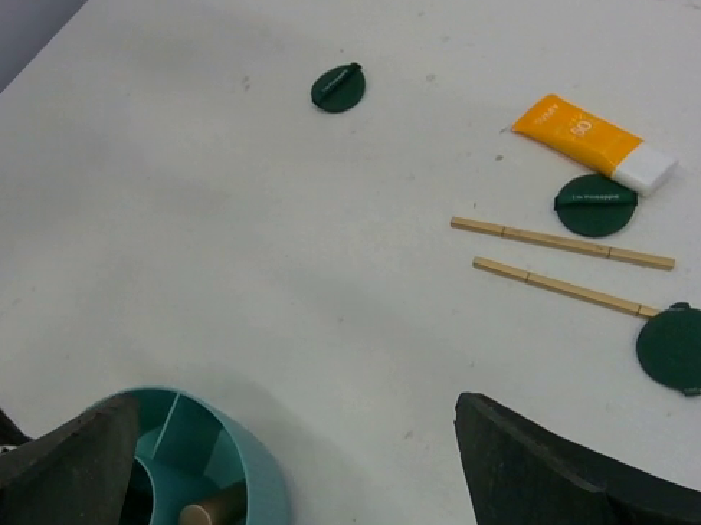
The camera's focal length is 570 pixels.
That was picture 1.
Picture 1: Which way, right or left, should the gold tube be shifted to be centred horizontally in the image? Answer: Right
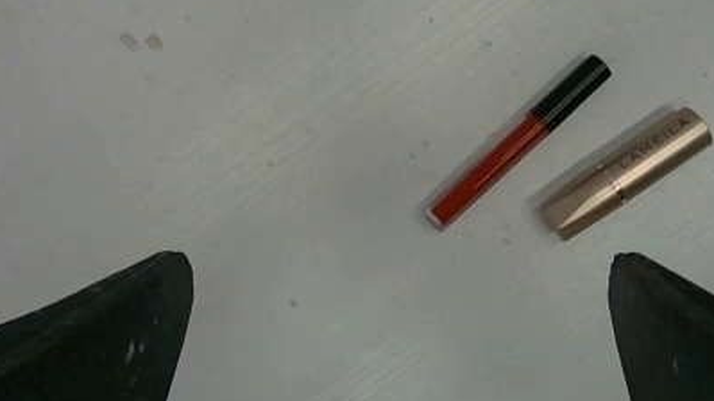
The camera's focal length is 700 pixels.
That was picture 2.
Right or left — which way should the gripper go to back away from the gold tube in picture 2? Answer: Left
